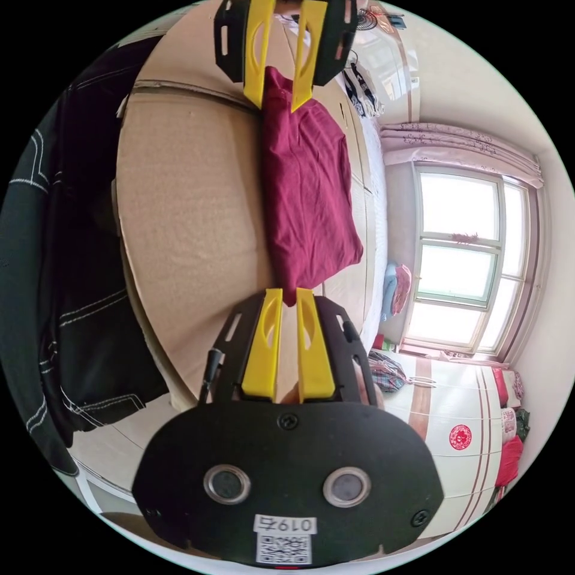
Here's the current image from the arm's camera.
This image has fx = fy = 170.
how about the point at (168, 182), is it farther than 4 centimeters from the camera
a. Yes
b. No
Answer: a. Yes
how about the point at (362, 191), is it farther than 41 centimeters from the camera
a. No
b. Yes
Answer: b. Yes
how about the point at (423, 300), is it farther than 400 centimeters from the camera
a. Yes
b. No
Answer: b. No
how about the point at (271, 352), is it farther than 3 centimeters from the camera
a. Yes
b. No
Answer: a. Yes
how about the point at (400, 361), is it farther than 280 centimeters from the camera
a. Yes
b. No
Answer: b. No
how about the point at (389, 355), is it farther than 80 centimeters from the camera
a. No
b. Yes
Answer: b. Yes
